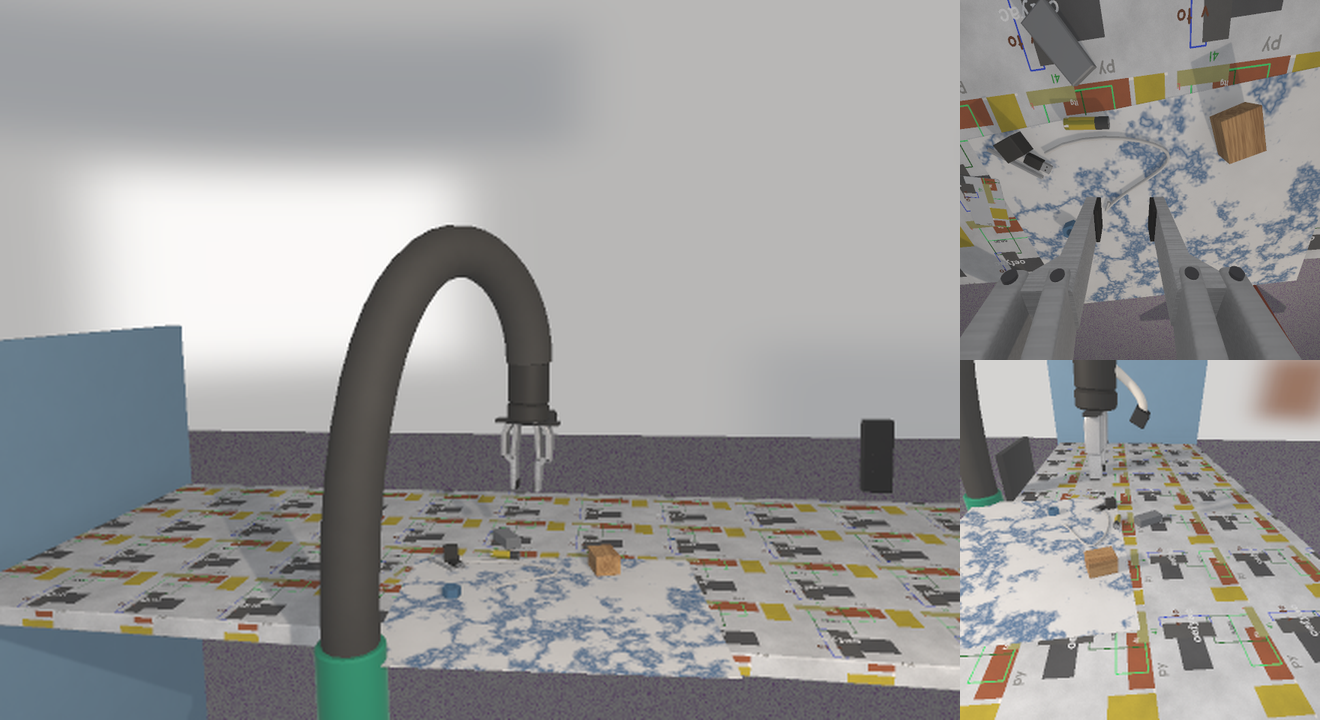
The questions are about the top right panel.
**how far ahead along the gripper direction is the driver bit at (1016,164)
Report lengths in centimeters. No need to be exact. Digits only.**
13

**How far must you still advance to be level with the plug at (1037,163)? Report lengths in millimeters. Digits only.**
128

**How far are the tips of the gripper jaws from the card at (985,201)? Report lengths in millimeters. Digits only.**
260

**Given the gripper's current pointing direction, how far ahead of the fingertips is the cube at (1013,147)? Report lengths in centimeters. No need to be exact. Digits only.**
11

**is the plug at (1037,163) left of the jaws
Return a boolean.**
true

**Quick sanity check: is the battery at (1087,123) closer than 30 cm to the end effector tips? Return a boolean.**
true

